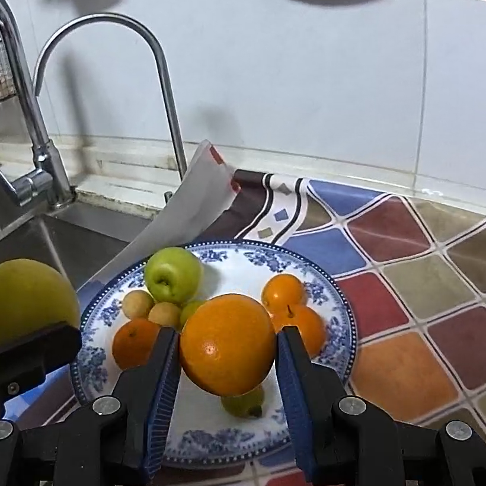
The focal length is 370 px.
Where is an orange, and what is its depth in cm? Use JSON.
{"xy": [227, 339], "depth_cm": 10.8}
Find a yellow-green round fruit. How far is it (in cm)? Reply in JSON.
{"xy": [23, 297], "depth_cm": 13.2}
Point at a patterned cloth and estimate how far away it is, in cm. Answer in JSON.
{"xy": [464, 291], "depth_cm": 27.7}
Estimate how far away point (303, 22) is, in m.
0.31
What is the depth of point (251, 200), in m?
0.42
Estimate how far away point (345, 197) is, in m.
0.36
